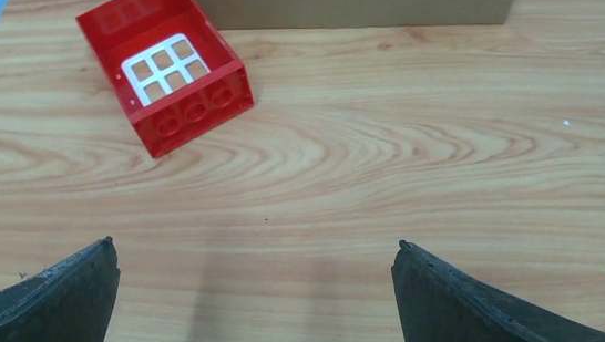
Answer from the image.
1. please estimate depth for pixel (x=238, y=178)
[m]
0.246
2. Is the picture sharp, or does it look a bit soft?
It looks a bit soft, though the main shapes are still clear.
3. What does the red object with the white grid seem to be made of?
Plastic
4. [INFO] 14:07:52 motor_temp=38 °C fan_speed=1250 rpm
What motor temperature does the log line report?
38 °C
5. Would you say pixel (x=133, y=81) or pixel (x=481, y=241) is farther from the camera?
pixel (x=133, y=81)
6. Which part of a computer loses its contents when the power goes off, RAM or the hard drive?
RAM
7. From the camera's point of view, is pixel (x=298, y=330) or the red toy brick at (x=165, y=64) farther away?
red toy brick at (x=165, y=64)
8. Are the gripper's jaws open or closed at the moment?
Open
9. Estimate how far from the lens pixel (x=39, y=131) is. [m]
0.276
